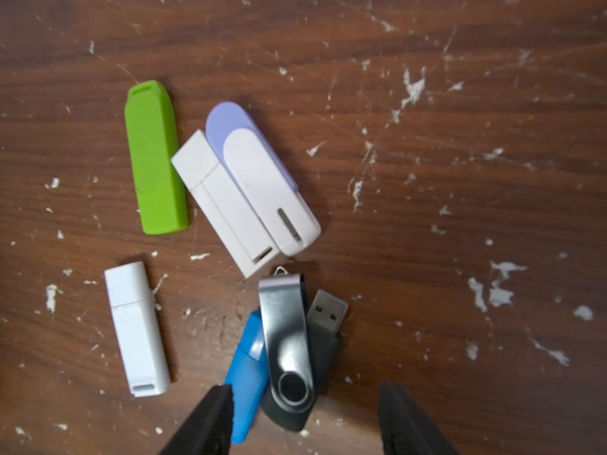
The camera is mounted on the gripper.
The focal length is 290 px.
Pixel [100, 103] is further than pixel [390, 376] by how much? -> 3.0 cm
How far does pixel [20, 129] lie from the point of view of this shot? -> 15.0 cm
Is pixel [69, 411] or pixel [568, 447] the nearer one? -> pixel [568, 447]
